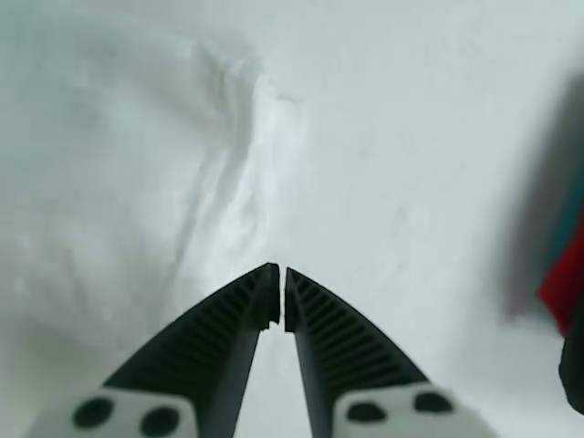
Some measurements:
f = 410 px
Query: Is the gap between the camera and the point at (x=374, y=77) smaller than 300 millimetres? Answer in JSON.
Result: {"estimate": true}
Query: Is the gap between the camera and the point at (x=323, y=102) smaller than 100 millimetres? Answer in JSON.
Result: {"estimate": false}
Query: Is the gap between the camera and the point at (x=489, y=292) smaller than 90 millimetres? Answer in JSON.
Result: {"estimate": false}
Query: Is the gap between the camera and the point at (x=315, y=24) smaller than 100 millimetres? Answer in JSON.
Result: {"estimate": false}
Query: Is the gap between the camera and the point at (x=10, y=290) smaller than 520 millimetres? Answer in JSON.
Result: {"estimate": true}
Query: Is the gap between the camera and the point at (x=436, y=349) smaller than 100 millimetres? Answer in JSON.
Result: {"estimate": false}
